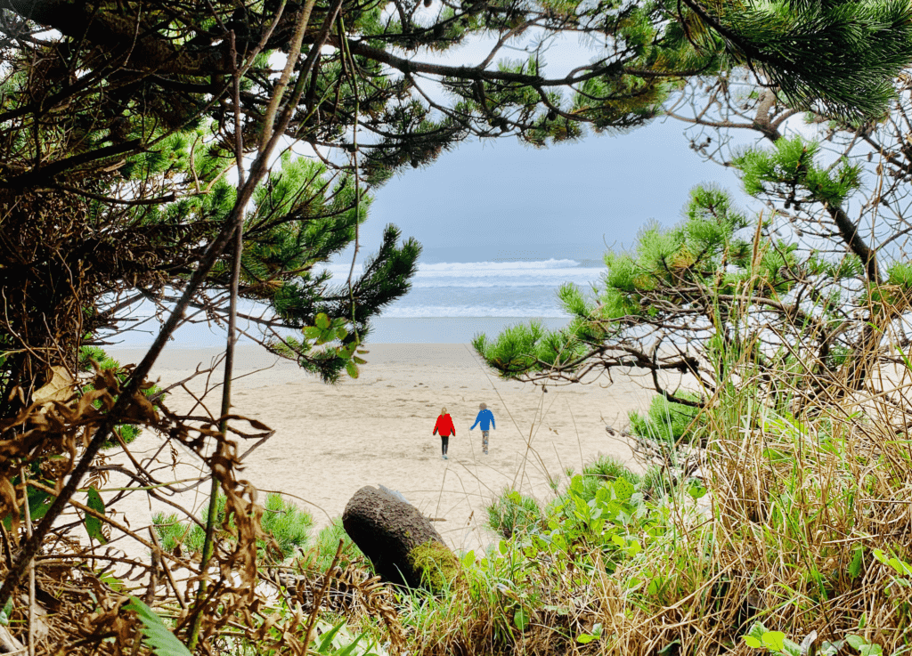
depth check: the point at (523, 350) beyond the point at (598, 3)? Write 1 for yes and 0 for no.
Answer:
1
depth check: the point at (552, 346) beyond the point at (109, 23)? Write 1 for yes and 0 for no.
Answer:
1
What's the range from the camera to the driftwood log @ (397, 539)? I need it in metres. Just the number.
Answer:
4.9
